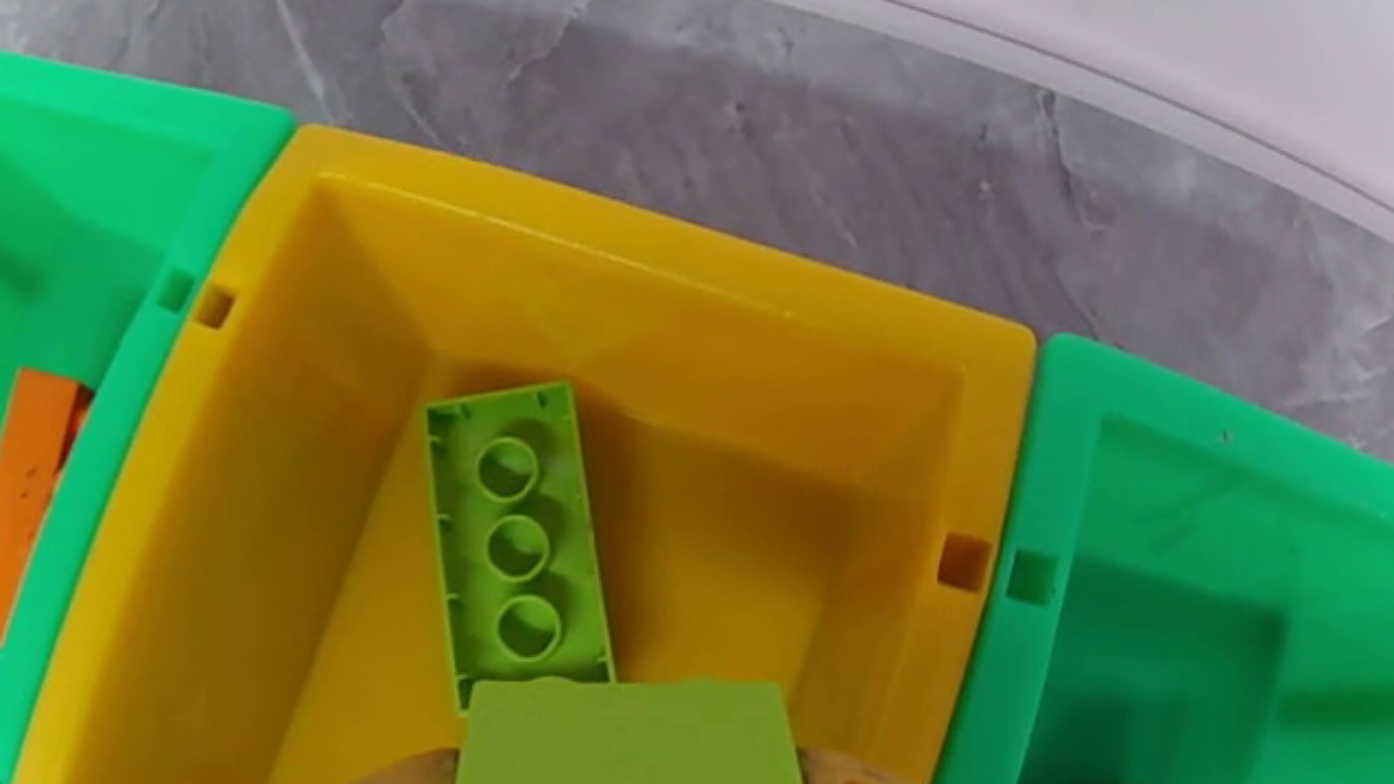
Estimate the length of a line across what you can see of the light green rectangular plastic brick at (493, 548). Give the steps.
Real size ≈ 3.1 cm
Edge pixels: (439, 557), (592, 534)
Size in pixels = √((592 − 439)² + (557 − 534)²) = 155 px
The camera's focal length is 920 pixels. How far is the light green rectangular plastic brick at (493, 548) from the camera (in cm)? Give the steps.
Depth = focal length × real size ÷ size in pixels = 920 × 3.1 ÷ 155 = 18.4 cm
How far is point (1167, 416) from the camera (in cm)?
11.2
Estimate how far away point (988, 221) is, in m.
0.211
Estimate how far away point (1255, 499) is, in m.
0.117
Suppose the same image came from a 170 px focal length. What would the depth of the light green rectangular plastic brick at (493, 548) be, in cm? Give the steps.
Depth = focal length × real size ÷ size in pixels = 170 × 3.1 ÷ 155 = 3.4 cm
